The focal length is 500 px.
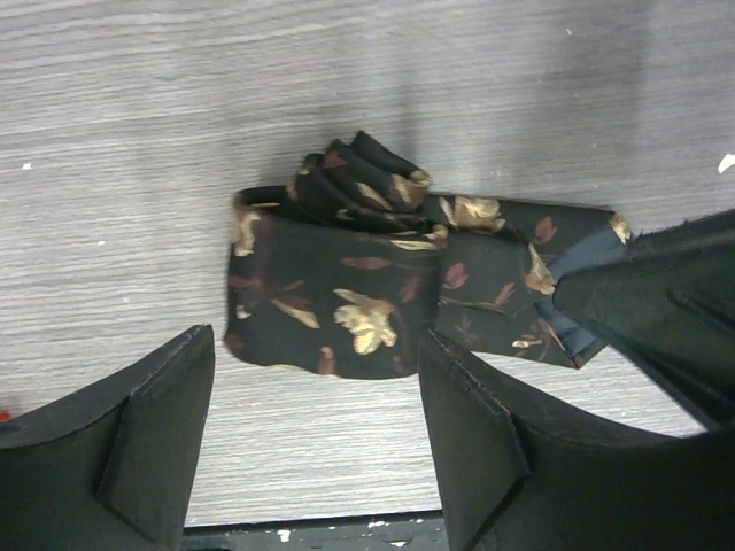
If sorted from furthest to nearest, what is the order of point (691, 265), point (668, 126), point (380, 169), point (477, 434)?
point (668, 126)
point (380, 169)
point (691, 265)
point (477, 434)

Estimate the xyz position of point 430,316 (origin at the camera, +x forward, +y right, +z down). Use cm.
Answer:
(19.8, 2.4, 1.6)

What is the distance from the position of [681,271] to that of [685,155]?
130 millimetres

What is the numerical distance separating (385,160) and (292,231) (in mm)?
43

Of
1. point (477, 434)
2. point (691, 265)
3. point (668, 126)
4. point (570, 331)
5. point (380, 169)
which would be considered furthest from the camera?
point (570, 331)

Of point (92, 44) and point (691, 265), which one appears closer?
point (691, 265)

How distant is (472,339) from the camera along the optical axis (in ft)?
0.820

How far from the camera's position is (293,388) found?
25.9 cm

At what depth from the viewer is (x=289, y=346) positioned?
19.5cm

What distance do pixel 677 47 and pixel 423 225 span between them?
13.3 cm

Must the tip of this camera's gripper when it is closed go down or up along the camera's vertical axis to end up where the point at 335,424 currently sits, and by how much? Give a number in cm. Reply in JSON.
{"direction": "down", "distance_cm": 6.2}

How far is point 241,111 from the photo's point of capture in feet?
0.686

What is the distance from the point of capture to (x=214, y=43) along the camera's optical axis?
0.653 feet

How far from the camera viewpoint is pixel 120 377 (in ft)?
0.315

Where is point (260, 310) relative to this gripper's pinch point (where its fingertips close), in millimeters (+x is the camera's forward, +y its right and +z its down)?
(42, -26, -5)

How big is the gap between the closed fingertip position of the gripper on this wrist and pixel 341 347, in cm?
4.7

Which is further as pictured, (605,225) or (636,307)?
(605,225)

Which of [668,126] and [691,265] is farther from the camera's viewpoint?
[668,126]

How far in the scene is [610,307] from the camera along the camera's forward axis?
0.493ft

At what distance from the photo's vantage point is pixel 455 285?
0.752 feet

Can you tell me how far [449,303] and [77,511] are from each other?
0.620 ft

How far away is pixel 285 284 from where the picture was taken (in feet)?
0.608

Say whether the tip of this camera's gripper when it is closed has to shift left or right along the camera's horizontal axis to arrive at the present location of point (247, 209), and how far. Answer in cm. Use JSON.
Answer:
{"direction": "left", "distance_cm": 2.8}

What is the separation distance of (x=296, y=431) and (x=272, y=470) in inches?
1.21

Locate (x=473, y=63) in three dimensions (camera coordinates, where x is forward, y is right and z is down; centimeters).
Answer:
(21.2, 4.4, -8.9)

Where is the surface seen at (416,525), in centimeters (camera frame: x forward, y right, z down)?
(29.9, 2.9, 15.0)

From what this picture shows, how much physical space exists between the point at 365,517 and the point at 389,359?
0.147 meters
